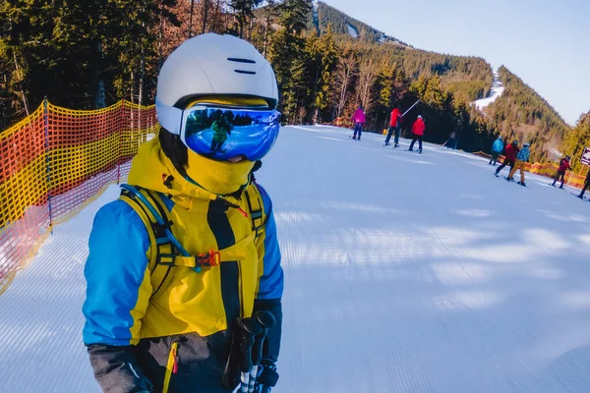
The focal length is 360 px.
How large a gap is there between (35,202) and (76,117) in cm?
293

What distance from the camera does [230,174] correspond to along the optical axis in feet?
4.57

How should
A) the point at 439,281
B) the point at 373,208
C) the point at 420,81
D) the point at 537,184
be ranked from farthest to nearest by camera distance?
the point at 420,81 > the point at 537,184 > the point at 373,208 > the point at 439,281

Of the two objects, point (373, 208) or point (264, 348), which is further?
point (373, 208)

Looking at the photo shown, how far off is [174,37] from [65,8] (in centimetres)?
1312

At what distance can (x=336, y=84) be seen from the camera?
50531 mm

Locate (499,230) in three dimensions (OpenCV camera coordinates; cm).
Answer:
(389, 65, 681)

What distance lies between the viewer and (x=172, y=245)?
1337mm

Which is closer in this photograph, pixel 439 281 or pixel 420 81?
pixel 439 281

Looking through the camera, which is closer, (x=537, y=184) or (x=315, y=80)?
(x=537, y=184)

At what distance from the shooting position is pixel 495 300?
180 inches

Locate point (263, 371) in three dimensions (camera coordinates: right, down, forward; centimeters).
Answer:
(-16, 86, 176)

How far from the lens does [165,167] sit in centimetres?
139

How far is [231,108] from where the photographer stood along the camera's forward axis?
53.9 inches

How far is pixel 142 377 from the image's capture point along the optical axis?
1.30 meters

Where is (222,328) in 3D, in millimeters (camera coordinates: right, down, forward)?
(-297, 543, 1467)

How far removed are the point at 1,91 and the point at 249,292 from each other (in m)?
21.3

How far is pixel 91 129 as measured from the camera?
851 centimetres

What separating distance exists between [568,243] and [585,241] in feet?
1.91

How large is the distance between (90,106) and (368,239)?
20670mm

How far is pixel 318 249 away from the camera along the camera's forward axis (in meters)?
5.11

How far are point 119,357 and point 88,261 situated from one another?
362 millimetres

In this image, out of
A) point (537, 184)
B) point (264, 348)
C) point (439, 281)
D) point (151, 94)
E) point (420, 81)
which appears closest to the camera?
point (264, 348)
